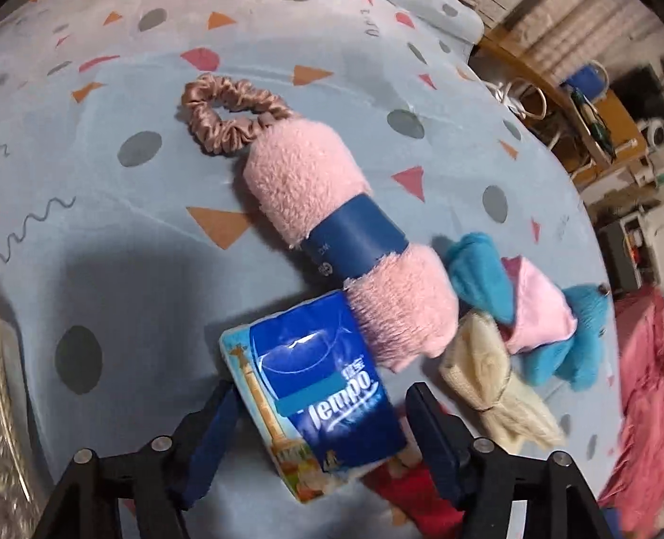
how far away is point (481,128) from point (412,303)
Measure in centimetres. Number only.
24.1
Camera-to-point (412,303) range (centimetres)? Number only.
11.4
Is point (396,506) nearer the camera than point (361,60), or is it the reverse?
point (396,506)
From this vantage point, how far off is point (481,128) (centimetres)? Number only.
24.6
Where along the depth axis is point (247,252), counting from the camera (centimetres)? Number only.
13.4
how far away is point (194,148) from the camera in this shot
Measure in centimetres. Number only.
14.1
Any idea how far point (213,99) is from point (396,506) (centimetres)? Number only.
24.8
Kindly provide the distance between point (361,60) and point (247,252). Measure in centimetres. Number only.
18.5
